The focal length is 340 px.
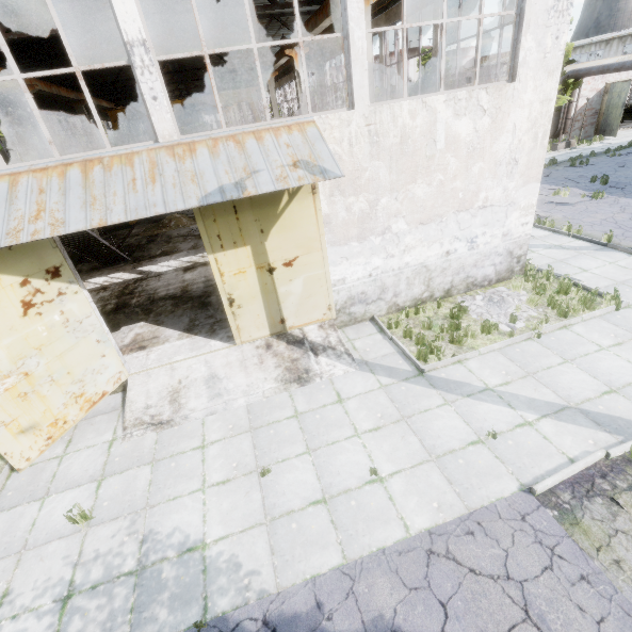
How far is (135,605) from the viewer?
186 inches

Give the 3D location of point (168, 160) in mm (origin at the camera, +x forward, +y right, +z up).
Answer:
(6432, -2761, 2921)

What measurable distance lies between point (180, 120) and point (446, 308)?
883 inches

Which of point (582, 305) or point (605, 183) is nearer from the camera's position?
point (582, 305)

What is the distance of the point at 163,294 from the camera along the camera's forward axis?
13.0m

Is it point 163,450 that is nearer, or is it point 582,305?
point 163,450

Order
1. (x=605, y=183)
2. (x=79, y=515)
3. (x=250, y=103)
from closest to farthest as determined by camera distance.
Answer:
1. (x=79, y=515)
2. (x=605, y=183)
3. (x=250, y=103)

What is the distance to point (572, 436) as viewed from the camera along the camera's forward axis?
5968mm

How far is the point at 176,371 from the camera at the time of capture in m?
8.73

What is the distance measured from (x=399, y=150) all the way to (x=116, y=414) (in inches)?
362

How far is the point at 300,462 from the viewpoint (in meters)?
6.32

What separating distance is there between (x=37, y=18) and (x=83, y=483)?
1722 cm

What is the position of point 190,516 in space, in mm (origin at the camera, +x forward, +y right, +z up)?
(5716, -2116, -3378)

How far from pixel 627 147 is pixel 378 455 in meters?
31.8

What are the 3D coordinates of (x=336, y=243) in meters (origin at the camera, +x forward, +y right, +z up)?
(8.70, 0.52, 1.84)

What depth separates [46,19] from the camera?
44.1 feet

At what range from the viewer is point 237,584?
4761 millimetres

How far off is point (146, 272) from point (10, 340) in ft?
32.1

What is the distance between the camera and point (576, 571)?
4.34 metres

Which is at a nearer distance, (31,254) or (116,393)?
(31,254)

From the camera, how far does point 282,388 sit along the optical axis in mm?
8071

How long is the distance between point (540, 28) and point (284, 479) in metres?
11.1

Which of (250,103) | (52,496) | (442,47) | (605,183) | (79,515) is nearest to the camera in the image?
(79,515)
